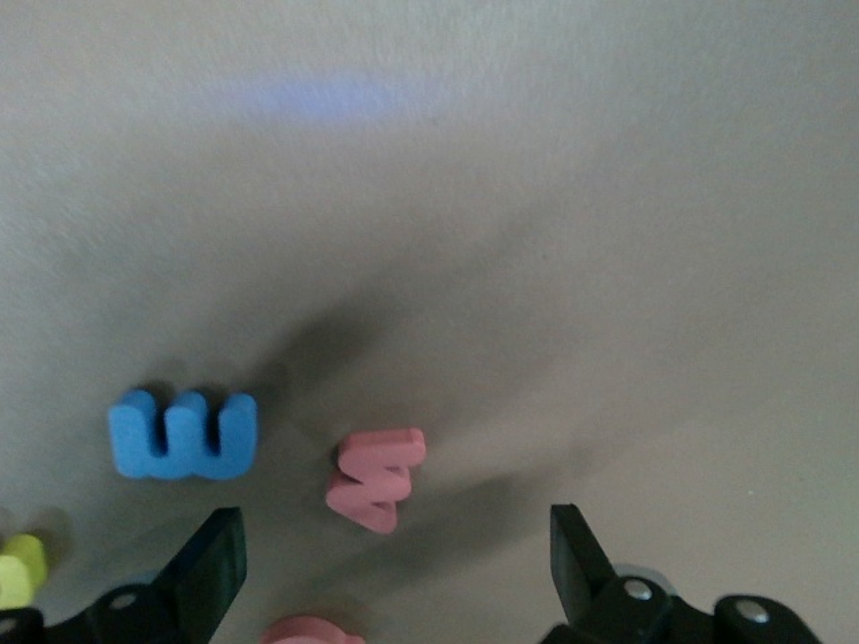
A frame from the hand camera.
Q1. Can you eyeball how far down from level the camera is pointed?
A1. about 65°

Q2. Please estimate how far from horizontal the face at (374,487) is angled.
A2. about 5°

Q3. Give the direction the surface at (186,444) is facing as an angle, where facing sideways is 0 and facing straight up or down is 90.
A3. about 89°

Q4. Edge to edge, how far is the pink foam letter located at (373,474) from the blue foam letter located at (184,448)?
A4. about 2 cm

